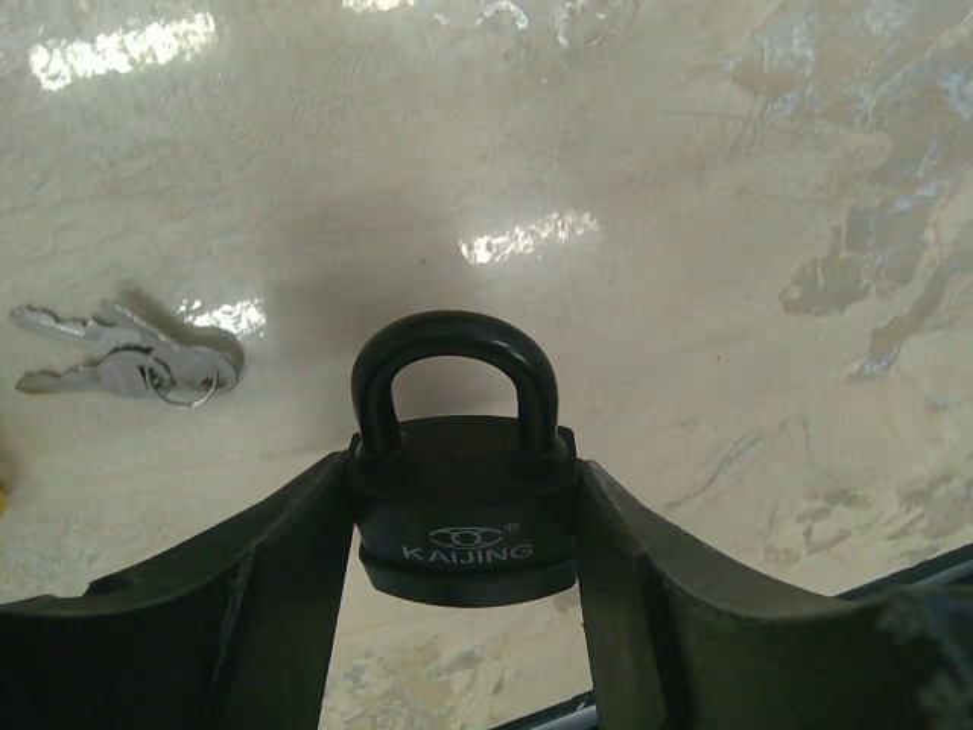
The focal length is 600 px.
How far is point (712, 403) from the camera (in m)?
0.229
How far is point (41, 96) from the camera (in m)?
0.139
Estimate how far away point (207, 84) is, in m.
0.145
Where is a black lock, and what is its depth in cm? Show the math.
Position in the image: (464, 498)
Edge pixels: (348, 459), (576, 459)
Apparent size = 576 − 348 = 228 px
Real size ≈ 5.1 cm
Depth = focal length × real size ÷ apparent size = 600 × 5.1 ÷ 228 = 13.4 cm
